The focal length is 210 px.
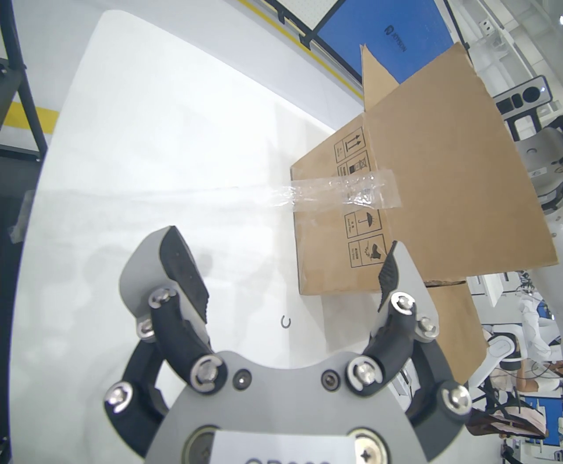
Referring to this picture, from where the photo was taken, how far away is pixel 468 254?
185mm

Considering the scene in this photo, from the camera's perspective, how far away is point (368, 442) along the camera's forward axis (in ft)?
0.15

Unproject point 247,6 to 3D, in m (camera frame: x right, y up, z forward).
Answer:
(-0.331, 1.860, 1.602)

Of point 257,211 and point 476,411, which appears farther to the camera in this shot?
point 476,411

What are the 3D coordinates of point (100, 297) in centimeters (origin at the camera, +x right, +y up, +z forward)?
(-17.3, -6.0, 18.6)

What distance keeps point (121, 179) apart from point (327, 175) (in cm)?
26.5

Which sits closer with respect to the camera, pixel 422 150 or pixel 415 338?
pixel 415 338

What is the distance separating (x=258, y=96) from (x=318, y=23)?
2365 millimetres

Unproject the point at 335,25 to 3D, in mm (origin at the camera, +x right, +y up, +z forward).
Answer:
(474, 2043, 1947)

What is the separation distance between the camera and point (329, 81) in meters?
2.18

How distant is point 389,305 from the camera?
0.08 m

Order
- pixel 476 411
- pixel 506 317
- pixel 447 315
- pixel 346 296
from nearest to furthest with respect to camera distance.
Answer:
pixel 447 315 < pixel 346 296 < pixel 476 411 < pixel 506 317

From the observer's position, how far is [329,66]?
2.24 metres

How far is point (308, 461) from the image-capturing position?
0.140 ft

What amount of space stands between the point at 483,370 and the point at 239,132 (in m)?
2.29

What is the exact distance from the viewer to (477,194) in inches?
7.20

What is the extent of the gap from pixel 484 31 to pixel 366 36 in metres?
4.76

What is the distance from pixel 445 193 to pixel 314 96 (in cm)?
205.5

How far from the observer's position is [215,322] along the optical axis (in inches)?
9.69

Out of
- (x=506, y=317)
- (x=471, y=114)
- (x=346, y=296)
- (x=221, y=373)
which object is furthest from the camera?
(x=506, y=317)

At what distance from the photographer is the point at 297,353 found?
30.5 cm

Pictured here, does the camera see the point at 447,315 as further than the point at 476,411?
No

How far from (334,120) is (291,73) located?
566mm
